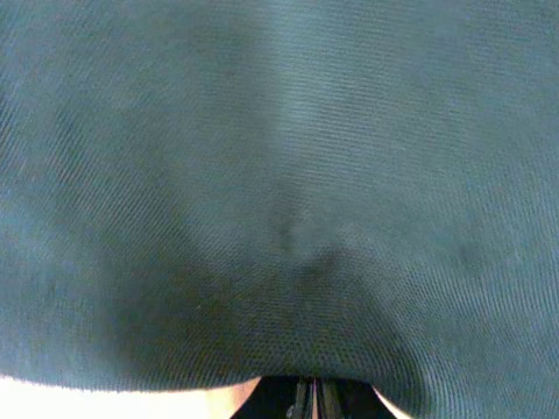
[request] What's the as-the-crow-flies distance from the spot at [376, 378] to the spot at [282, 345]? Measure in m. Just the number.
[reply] 0.020
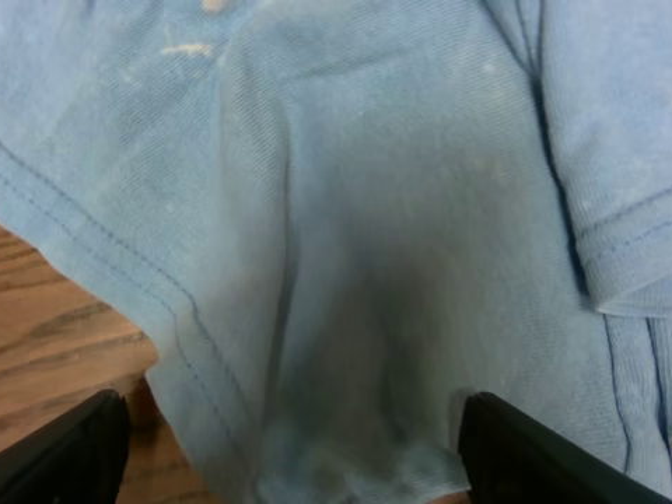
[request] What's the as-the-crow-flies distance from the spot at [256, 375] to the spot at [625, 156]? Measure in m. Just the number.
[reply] 0.096
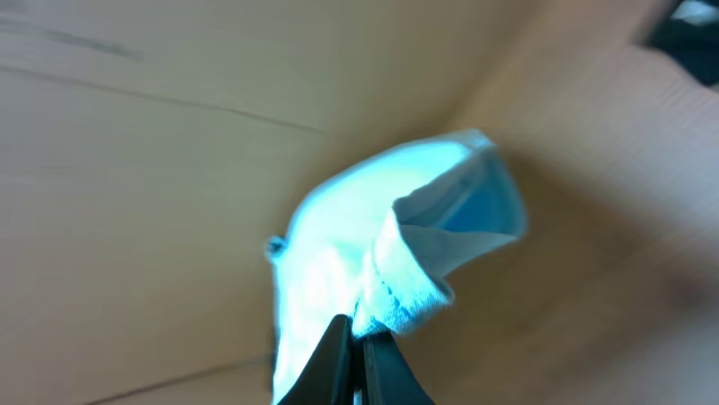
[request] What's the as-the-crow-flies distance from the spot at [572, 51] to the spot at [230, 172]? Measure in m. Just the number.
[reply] 0.559
